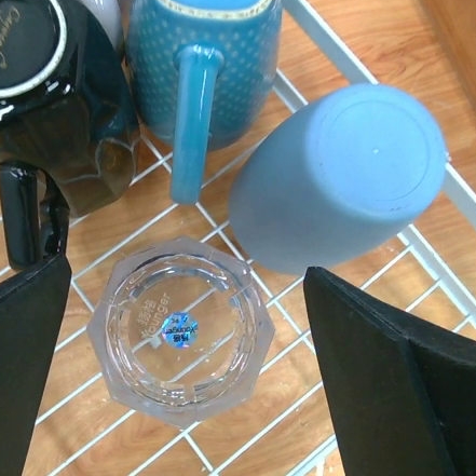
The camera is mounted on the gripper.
I'm about to grab the light blue tumbler seen at 350,168. How wide is it?
6.0 cm
How far is the dark mug seen at 22,81 away from the light blue tumbler seen at 350,168?
11.4 cm
